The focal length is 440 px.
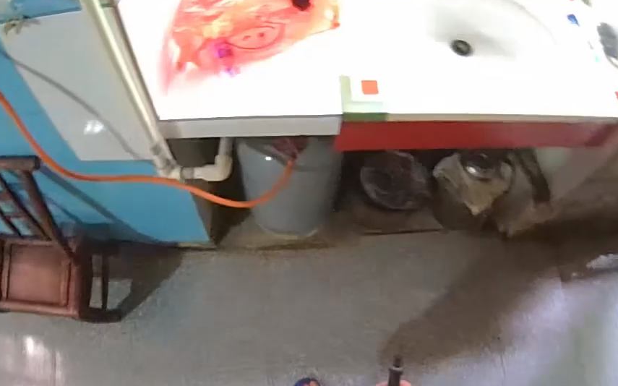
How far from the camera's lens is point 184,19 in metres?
0.800

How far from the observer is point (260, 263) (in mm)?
1411

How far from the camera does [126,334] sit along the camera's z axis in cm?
127.0

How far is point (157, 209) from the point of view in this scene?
1162mm

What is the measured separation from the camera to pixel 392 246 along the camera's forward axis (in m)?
1.455

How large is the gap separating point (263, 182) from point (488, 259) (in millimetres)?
850

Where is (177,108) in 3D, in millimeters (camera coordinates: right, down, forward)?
(-247, -156, 796)

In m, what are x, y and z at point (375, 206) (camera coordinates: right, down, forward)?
(0.206, 0.043, 1.372)

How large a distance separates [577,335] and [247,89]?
4.602 ft

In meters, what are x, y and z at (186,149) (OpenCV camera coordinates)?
(-0.276, -0.096, 0.971)

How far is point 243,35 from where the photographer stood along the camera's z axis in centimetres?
85.3

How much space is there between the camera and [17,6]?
0.518 meters

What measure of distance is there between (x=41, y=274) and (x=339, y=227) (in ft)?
3.024

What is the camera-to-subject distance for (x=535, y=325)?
4.468ft

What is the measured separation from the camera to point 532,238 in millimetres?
1447
